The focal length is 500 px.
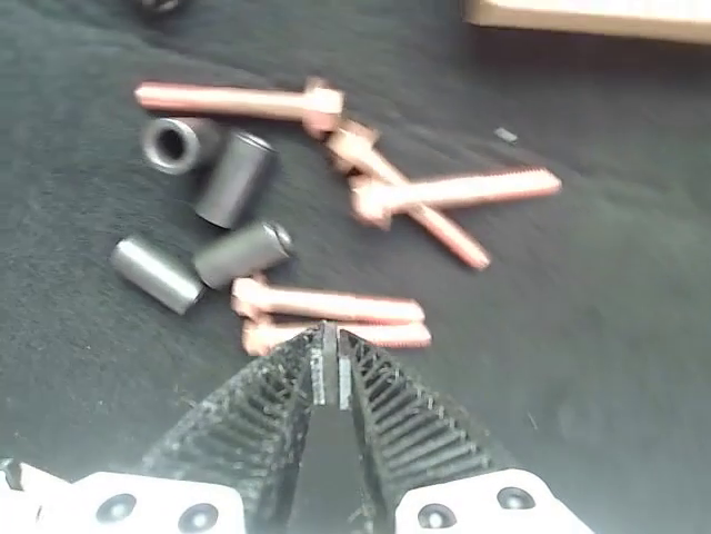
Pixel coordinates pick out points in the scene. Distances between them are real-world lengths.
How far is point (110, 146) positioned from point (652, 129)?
0.669ft

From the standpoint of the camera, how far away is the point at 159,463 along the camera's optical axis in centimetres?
8.5

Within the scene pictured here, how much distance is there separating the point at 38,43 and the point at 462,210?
0.170 m

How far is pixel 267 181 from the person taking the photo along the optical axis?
0.199 metres

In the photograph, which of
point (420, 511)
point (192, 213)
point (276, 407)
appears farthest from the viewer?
point (192, 213)

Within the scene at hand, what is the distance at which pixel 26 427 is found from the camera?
0.783 feet

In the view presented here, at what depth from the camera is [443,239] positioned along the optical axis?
19.4 cm

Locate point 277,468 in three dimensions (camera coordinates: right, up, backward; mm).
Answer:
(-13, -36, -88)

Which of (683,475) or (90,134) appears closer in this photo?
(90,134)

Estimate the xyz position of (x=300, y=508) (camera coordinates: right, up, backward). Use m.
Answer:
(-0.024, -0.119, -0.241)

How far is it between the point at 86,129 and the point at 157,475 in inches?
6.22

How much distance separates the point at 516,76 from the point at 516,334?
10.2 centimetres

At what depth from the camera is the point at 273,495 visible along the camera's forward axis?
0.284 feet

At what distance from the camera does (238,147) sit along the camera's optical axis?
0.191 m

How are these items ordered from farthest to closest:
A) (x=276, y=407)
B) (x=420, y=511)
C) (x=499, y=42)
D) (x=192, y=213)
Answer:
(x=192, y=213), (x=499, y=42), (x=276, y=407), (x=420, y=511)

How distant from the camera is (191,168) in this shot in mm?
181

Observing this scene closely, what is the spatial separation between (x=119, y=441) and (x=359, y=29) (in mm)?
209

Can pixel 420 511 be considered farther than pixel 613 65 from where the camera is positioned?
No

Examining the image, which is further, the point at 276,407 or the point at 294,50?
the point at 294,50

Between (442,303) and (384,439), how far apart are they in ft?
0.401

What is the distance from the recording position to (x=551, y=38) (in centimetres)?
17.8

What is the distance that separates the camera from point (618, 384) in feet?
0.701

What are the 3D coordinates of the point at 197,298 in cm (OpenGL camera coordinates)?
(-6.4, -1.6, -20.9)
